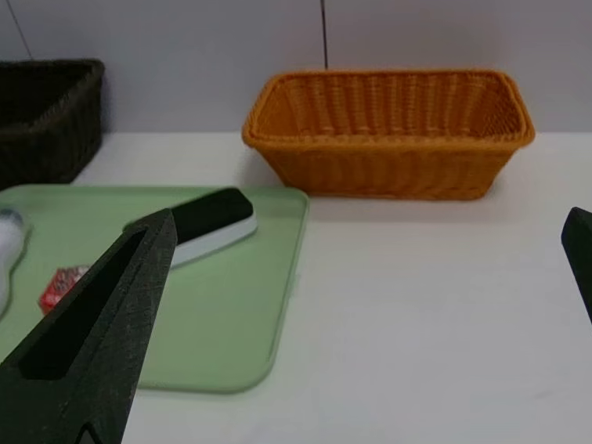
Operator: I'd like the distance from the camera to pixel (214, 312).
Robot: 43.8 centimeters
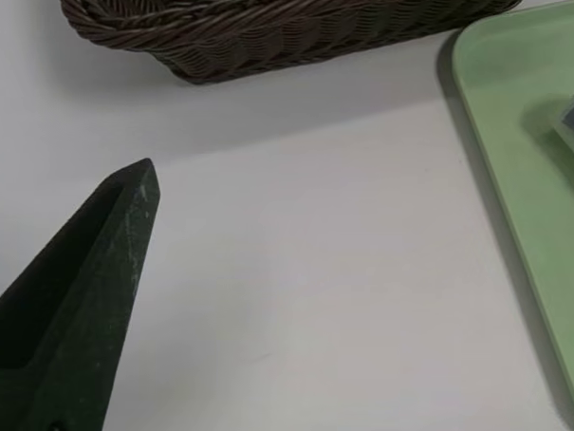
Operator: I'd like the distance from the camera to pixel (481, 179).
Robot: 35.2 centimeters
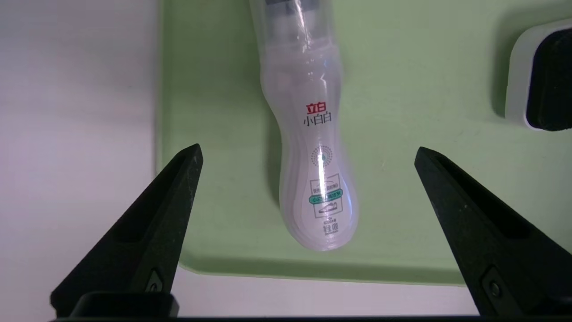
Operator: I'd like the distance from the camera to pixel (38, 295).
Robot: 20.8 centimeters
